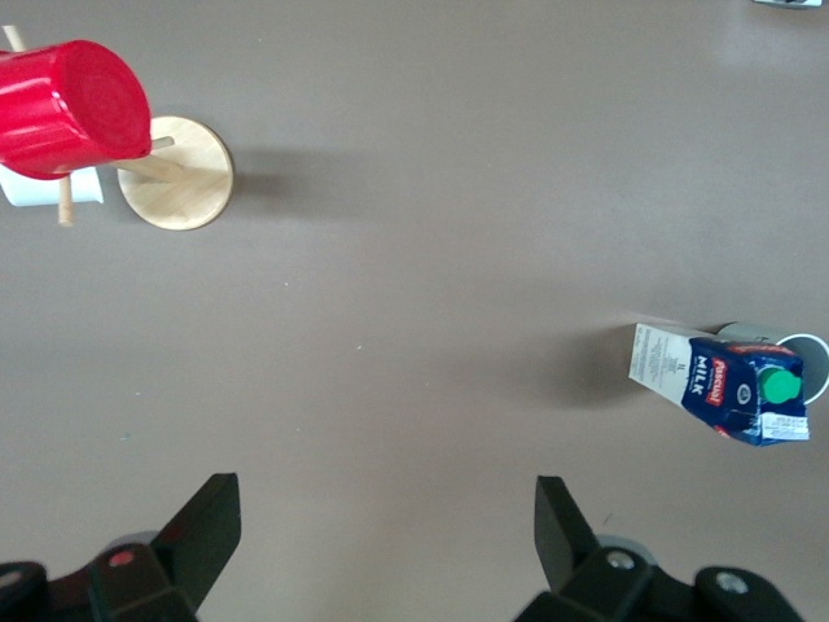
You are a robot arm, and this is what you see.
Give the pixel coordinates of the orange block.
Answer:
Not in frame.
Point to the milk.
Answer:
x=719, y=381
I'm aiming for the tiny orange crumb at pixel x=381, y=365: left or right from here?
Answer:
No tiny orange crumb in this image.
